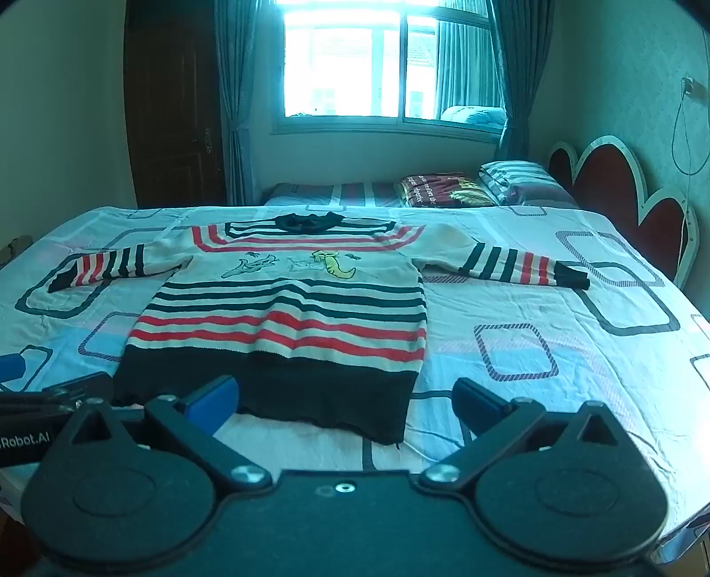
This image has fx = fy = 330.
Which is closer to where the photo was taken from, the point at (462, 281) or the point at (273, 161)?
The point at (462, 281)

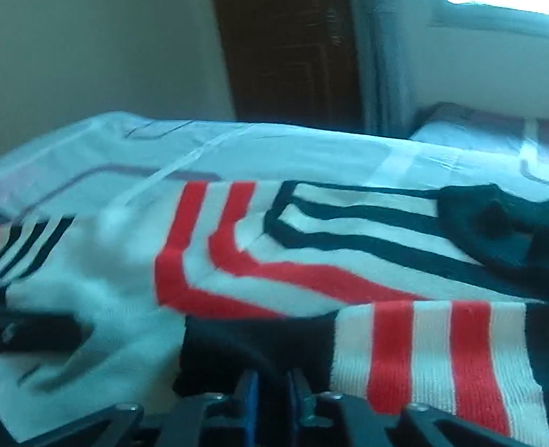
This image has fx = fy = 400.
Which is closer to where the photo was taken from, the point at (381, 395) or the point at (315, 207)?
The point at (381, 395)

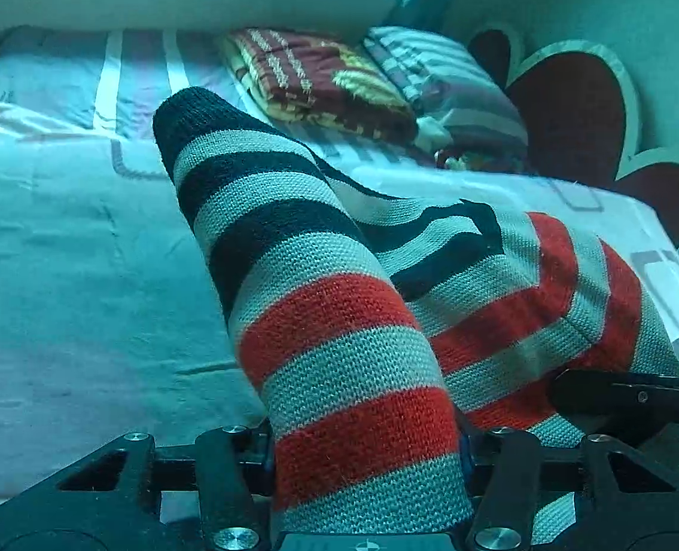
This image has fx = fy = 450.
Which is closer to where the photo was taken from, the point at (541, 57) or the point at (399, 118)?
The point at (399, 118)

